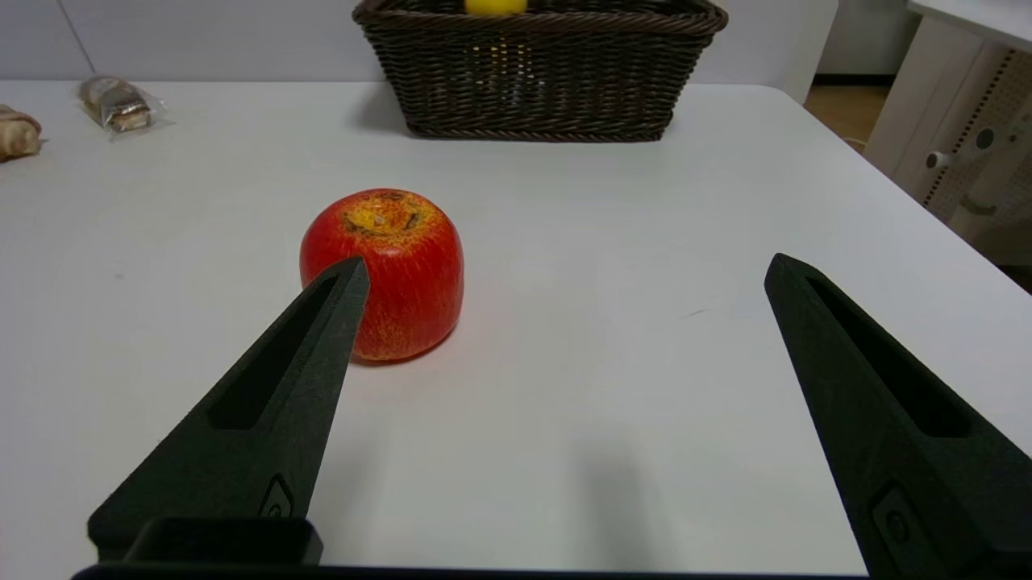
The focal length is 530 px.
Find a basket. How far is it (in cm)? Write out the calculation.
Position in the image: (540, 73)
Endpoints: (382, 71), (693, 71)
Size in pixels = 693 - 382 = 311 px
Physical size ~ 26.4 cm
Depth = focal length * physical size / size in pixels = 530 * 26.4 / 311 = 45.0 cm
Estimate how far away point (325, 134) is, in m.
0.497
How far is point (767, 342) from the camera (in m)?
0.288
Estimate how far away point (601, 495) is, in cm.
21.5
